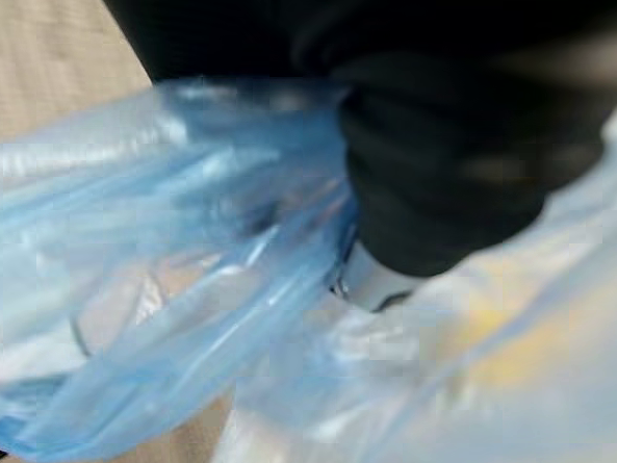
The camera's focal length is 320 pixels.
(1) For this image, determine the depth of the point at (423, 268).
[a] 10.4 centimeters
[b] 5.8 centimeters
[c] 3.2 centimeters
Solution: [a] 10.4 centimeters
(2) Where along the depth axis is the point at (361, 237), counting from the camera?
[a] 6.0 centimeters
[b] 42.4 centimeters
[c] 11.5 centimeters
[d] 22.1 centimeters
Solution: [c] 11.5 centimeters
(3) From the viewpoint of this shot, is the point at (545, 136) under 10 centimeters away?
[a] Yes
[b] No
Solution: [a] Yes
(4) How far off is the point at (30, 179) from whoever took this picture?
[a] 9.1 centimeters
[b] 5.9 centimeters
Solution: [a] 9.1 centimeters
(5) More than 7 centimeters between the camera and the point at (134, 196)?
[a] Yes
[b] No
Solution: [a] Yes
